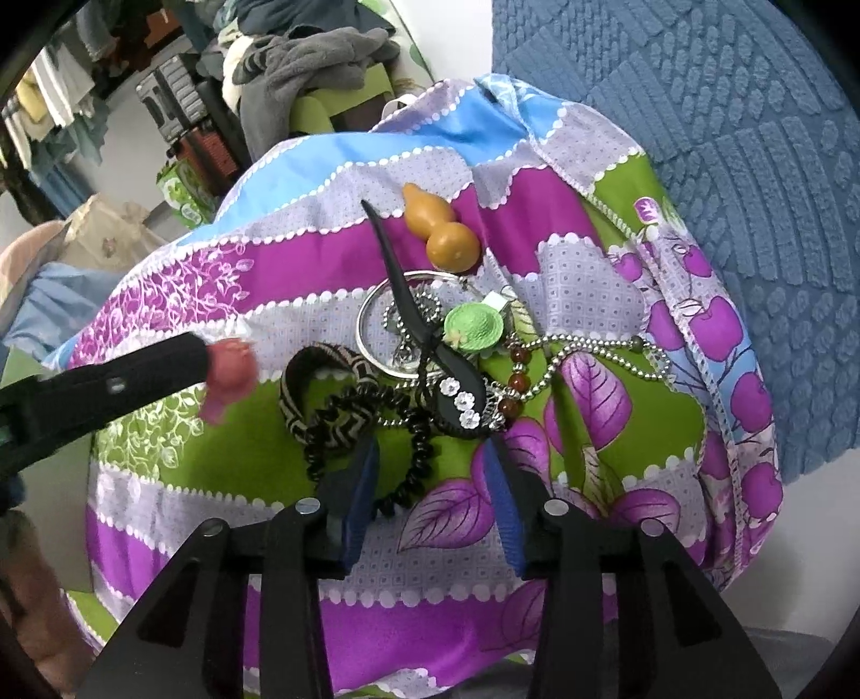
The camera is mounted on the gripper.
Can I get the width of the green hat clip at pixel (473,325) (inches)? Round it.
1 in
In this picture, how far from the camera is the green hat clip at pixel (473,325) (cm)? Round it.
14 cm
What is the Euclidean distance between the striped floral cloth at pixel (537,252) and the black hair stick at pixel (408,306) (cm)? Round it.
7 cm
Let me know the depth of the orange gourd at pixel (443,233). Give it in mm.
160 mm
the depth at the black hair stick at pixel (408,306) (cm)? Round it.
15 cm
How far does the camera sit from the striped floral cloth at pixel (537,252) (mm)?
149 mm
